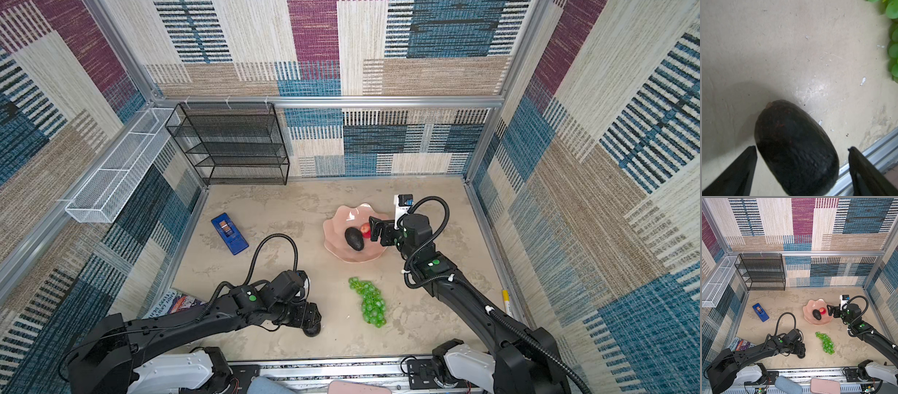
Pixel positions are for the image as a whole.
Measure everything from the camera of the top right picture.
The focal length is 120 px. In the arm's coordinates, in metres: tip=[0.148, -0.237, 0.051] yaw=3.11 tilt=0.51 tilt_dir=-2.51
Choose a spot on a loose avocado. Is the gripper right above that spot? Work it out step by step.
Loose avocado: at (796, 149)
Spot straight below the gripper: (803, 153)
Offset right in the image ≈ -0.009 m
Offset up in the image ≈ 0.014 m
Image right, in the arm's axes = (cos(yaw), sin(yaw)) = (cos(3.11), sin(3.11)) = (-1.000, 0.032)
Image up, in the arm's axes = (-sin(yaw), cos(yaw)) = (-0.032, -1.000)
Move = offset right × image right + offset up × image up = -0.009 × (-1.000, 0.032) + 0.014 × (-0.032, -1.000) = (0.009, -0.014) m
Target = tip + move = (0.148, -0.237) + (0.009, -0.014) = (0.157, -0.251) m
Length of the move = √(0.009² + (-0.014)²) = 0.017 m
Lined up (within 0.02 m)? 0.017 < 0.02, so yes
